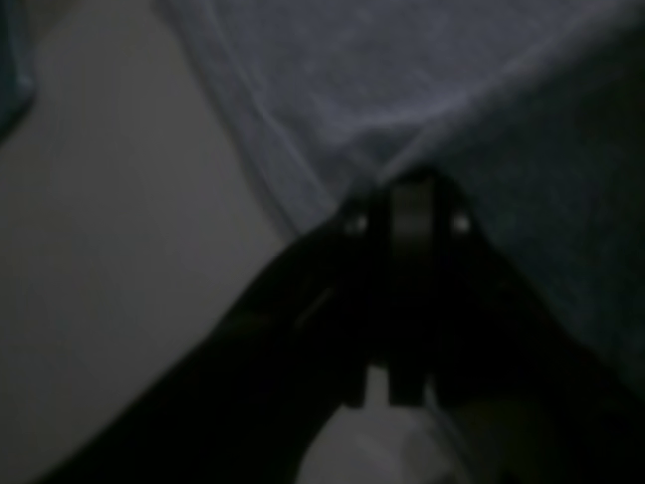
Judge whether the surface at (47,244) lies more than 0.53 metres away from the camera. nope
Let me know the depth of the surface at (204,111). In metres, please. Looks like 0.287 metres.
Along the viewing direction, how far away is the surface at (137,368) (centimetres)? The surface at (137,368) sits about 27.7 centimetres away.
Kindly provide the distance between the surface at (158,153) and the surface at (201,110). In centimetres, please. It comes to 3.5 centimetres.
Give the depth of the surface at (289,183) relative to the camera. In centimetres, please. It's about 24.5 centimetres away.
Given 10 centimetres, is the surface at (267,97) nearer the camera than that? nope
